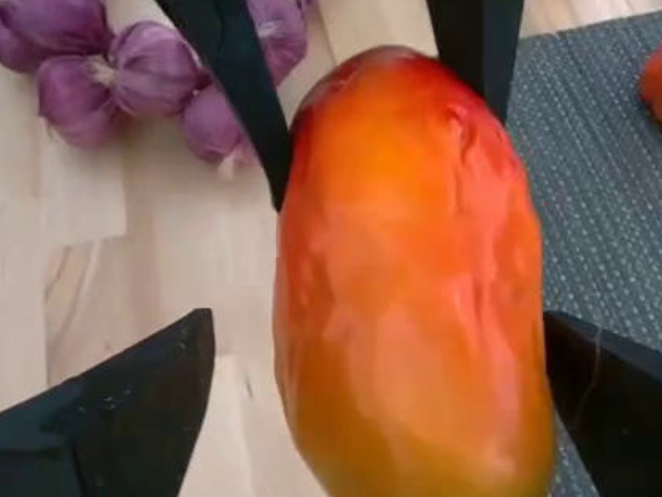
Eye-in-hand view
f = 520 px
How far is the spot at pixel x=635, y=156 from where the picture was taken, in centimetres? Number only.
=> 29.9
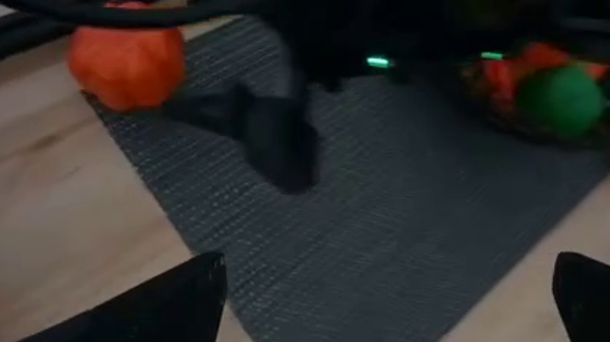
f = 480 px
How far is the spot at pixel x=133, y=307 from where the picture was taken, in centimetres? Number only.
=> 7.7
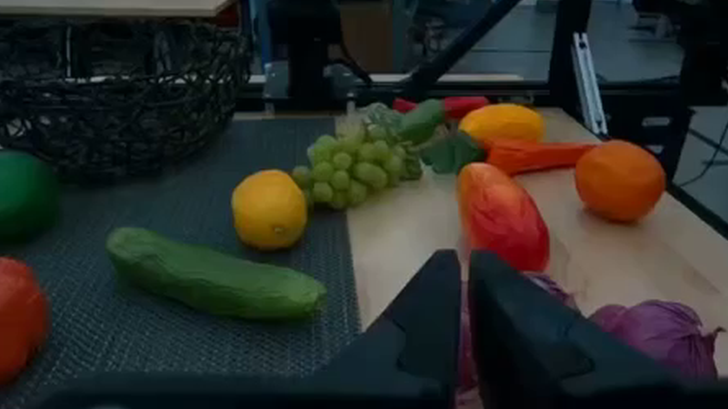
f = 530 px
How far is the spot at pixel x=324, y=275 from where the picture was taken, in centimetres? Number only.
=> 39.6
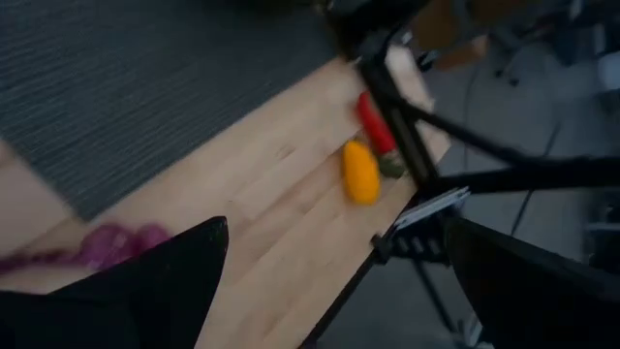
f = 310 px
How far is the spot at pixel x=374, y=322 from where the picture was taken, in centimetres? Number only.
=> 178.4
